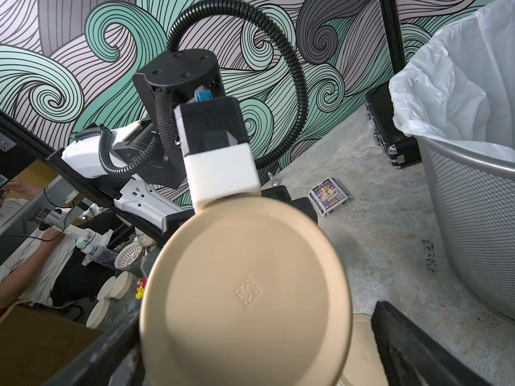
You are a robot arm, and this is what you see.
Question: How far is the tan lid at pixel <363, 370> beyond where the jaws currently end, along the gripper axis? Give it in cm. Number only.
Answer: 6.9

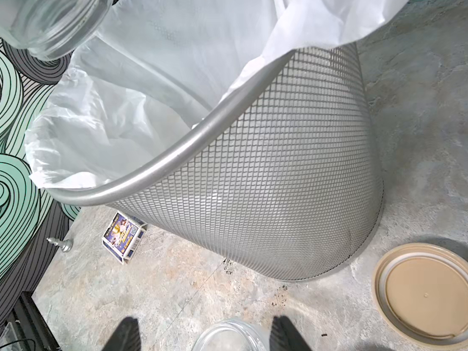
Question: How far is the wastebasket beyond where the jaws currently end, along the gripper axis? Give it in cm. Number only.
Answer: 8.6

